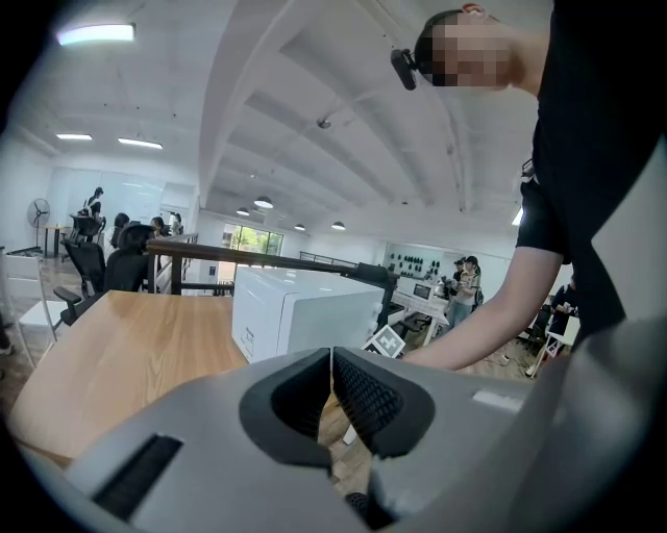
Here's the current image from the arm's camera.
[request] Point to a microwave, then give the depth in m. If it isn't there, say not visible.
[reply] (296, 311), 0.27 meters
